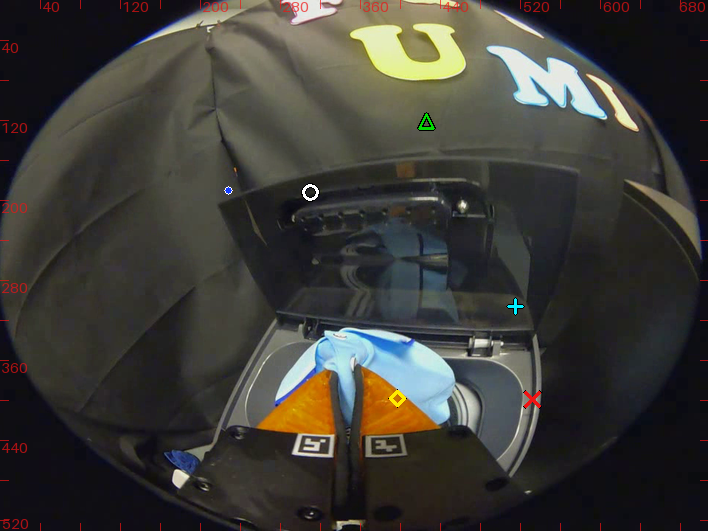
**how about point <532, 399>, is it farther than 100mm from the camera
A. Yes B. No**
A

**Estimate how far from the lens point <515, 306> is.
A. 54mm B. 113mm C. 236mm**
C

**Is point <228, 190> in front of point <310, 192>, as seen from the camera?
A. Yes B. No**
B

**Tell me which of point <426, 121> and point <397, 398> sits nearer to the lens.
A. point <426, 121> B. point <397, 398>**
B

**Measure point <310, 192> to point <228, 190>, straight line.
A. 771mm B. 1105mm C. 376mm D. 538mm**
D

